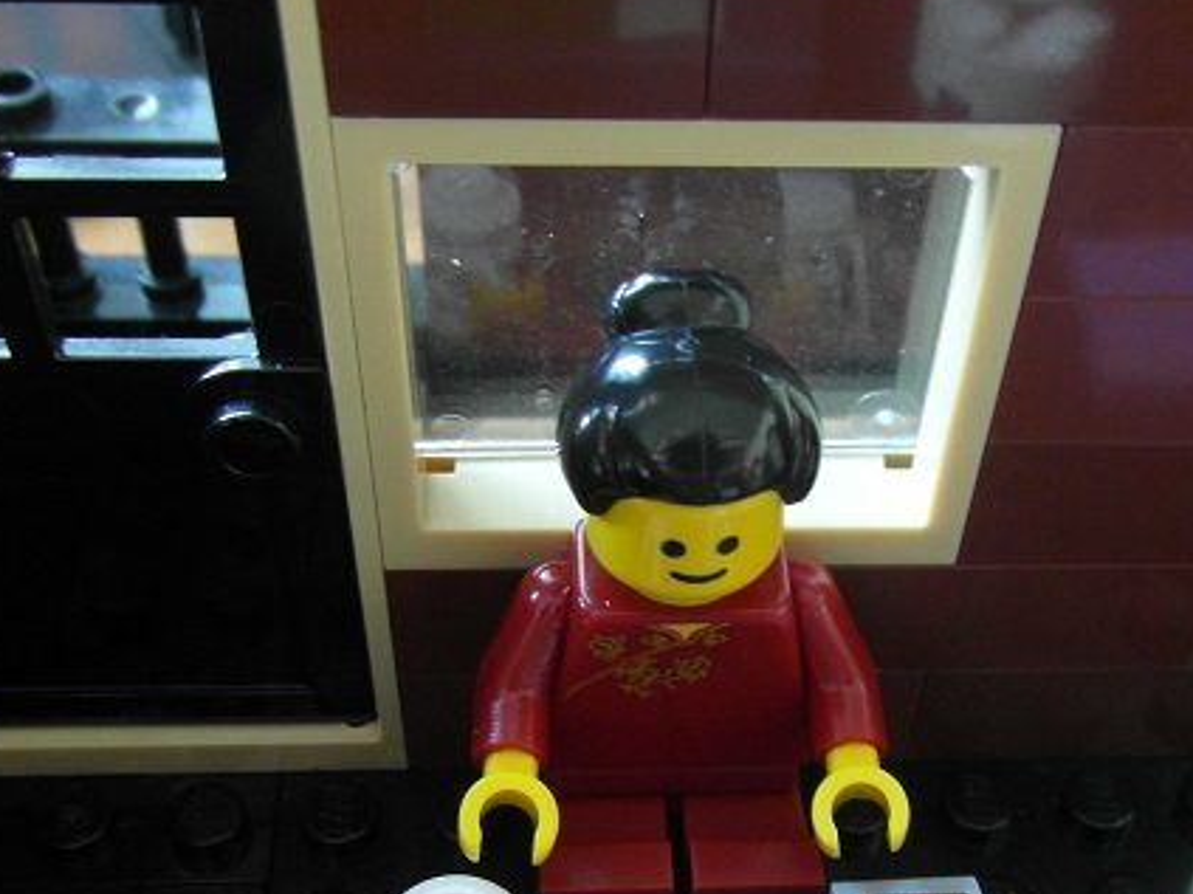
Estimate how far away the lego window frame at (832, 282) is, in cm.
8.1
